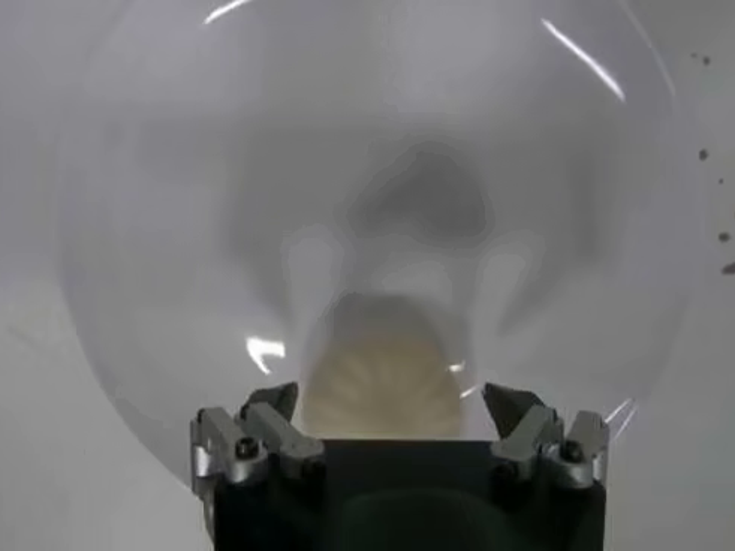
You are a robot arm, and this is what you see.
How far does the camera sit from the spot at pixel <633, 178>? ~25.6cm.
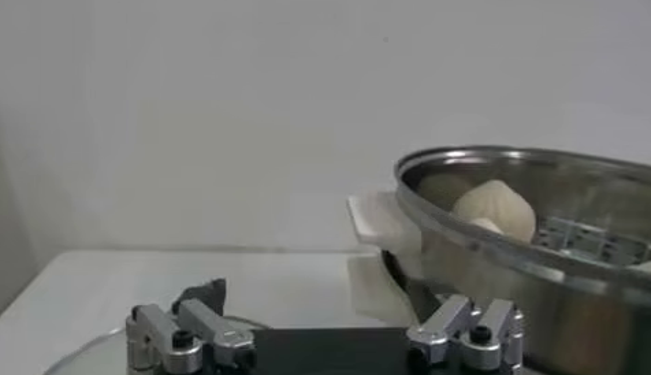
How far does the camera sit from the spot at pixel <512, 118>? ~69.1cm.
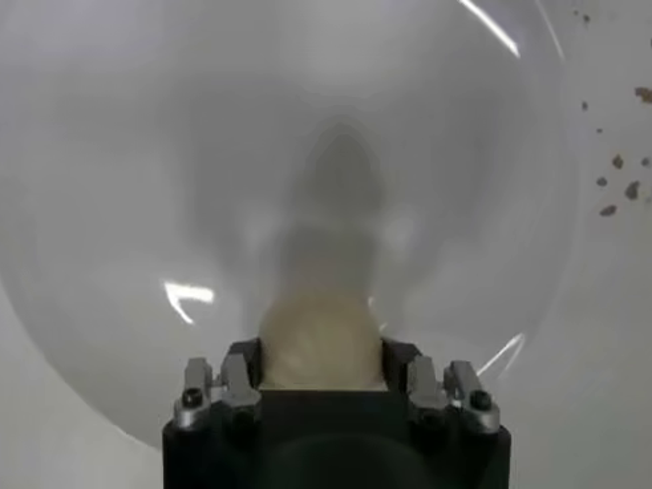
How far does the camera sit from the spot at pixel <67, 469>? ~25.1cm.
